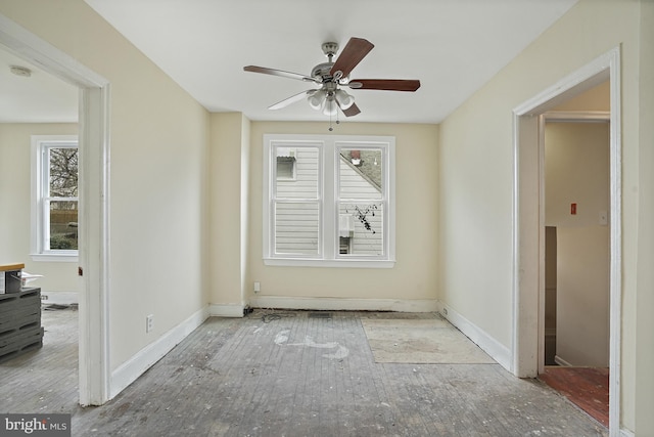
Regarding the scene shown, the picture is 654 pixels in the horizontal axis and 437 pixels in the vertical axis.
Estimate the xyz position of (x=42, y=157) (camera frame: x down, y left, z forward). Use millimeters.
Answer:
(-889, 4127, 5281)

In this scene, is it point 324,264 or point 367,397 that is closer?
point 367,397

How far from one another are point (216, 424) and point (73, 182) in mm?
4775

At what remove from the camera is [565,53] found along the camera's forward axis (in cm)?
233

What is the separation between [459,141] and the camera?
4219 millimetres

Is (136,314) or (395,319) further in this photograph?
(395,319)

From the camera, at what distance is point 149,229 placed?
10.0ft

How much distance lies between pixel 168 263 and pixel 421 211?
3.27 meters

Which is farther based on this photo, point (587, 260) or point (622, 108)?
point (587, 260)

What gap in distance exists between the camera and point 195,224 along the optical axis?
4129 mm

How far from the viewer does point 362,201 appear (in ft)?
16.5

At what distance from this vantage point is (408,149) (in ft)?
16.4

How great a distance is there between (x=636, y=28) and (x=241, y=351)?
3611mm

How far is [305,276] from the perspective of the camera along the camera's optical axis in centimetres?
501

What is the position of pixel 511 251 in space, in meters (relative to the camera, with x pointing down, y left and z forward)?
(0.27, -1.51, 2.99)

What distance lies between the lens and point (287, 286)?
501cm

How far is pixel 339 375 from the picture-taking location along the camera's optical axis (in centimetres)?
296

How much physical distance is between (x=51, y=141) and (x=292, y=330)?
443 cm

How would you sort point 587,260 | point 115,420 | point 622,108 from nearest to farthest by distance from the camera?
point 622,108 → point 115,420 → point 587,260

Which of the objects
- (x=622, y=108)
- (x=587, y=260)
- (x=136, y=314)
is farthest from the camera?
(x=587, y=260)

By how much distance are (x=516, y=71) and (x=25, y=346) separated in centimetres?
492

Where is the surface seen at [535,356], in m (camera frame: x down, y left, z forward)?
(1.10, -1.67, 2.90)

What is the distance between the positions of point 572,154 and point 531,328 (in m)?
1.89
